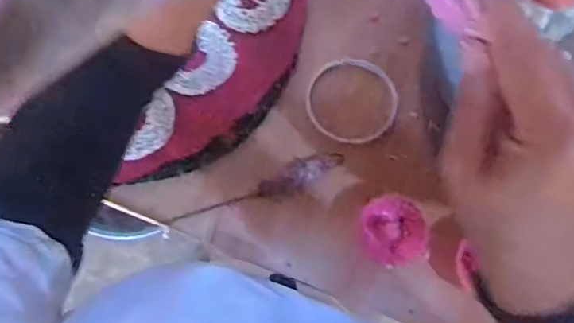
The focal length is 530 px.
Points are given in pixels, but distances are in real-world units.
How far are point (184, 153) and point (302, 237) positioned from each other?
0.449 feet

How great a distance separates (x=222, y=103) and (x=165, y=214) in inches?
4.70

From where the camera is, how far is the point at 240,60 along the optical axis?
526mm

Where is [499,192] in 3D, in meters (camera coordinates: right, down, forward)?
(0.089, 0.013, 0.230)

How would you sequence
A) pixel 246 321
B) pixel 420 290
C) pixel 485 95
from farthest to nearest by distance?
pixel 420 290 → pixel 246 321 → pixel 485 95

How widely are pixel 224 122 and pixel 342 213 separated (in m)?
0.14

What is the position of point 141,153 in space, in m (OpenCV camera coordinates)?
(-0.138, -0.008, 0.499)

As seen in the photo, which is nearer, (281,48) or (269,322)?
(269,322)

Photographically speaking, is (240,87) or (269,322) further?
(240,87)

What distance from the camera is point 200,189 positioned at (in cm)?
50.4

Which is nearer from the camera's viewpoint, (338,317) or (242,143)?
(338,317)

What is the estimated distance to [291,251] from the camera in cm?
50.0

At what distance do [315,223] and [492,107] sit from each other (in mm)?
291

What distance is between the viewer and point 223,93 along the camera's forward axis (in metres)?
0.52

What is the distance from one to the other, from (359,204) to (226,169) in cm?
12.9

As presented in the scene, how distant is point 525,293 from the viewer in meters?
0.25

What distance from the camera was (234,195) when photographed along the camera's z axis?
50.6cm

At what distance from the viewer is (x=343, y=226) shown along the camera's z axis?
0.50 m

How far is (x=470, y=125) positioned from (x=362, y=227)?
0.896 ft

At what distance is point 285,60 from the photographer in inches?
20.80

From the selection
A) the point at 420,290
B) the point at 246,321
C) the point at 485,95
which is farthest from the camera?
the point at 420,290

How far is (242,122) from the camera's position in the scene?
513 mm

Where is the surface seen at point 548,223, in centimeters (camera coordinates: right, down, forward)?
(10.9, 2.6, 23.0)
